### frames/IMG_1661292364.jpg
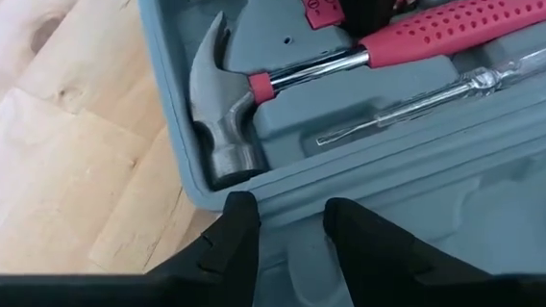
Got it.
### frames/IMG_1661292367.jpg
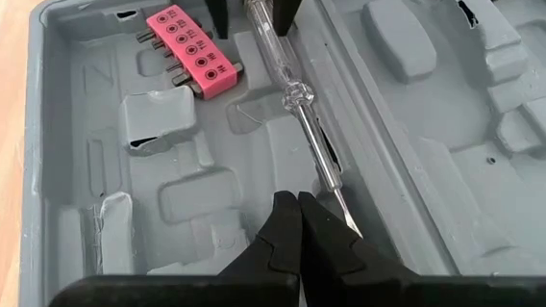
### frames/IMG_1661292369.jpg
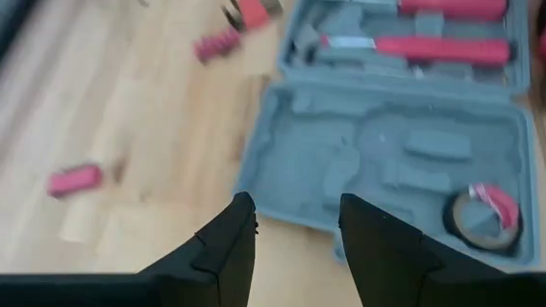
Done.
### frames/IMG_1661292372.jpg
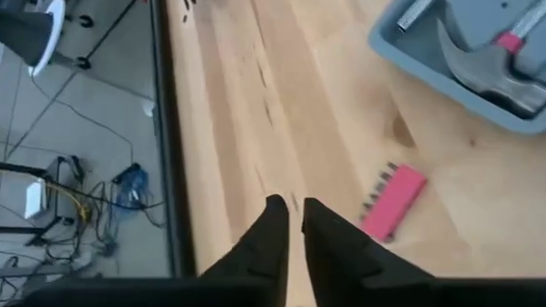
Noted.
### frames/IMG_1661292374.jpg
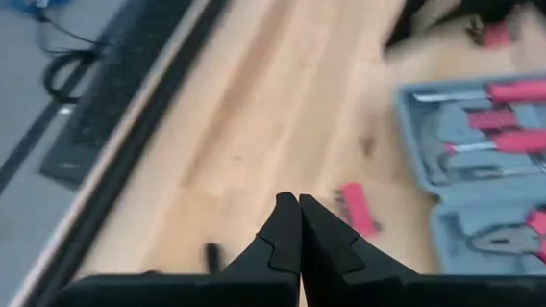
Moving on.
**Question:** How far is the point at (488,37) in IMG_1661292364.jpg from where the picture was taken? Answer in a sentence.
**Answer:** The point at (488,37) in IMG_1661292364.jpg sits about 12 centimetres away.

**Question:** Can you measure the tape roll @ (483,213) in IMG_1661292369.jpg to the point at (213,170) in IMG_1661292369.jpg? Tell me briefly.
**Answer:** Roughly 22 centimetres in a straight line.

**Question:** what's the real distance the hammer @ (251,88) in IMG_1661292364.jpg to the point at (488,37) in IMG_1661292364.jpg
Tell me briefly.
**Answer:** About 9 centimetres.

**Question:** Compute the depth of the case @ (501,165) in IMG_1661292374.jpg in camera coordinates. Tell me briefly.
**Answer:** 30 centimetres.

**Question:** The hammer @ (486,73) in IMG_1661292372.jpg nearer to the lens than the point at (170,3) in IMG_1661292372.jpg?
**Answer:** Yes

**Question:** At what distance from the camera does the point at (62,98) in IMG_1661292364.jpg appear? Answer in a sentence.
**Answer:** It's 13 centimetres away.

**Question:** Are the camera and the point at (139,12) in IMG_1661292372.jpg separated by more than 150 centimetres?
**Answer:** Yes

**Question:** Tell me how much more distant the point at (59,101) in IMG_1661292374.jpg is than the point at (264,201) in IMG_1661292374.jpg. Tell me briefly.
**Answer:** Around 100 centimetres, I think.

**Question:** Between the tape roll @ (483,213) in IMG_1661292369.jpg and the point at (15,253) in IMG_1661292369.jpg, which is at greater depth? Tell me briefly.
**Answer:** The point at (15,253) in IMG_1661292369.jpg.

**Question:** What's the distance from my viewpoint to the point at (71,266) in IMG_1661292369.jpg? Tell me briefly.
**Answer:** Close to 27 centimetres.

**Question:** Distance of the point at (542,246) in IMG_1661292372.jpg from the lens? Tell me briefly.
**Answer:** Estimated at 16 centimetres.

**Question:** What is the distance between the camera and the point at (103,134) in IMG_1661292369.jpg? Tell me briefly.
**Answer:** Roughly 32 centimetres from the viewpoint.

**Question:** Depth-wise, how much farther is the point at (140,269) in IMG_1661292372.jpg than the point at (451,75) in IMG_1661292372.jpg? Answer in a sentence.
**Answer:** The point at (140,269) in IMG_1661292372.jpg sits 150 centimetres further back.

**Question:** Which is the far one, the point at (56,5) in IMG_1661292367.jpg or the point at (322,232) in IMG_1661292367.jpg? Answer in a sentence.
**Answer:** I'd go with the point at (56,5) in IMG_1661292367.jpg.

